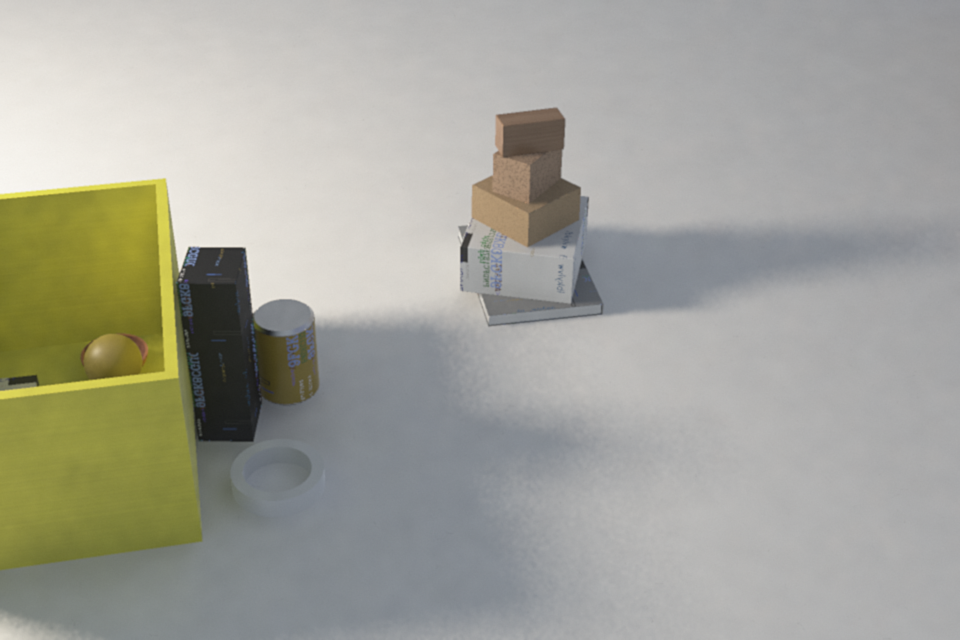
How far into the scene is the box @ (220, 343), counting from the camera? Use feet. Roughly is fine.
5
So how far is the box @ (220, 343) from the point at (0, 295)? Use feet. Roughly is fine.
1
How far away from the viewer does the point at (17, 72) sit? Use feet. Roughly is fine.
8
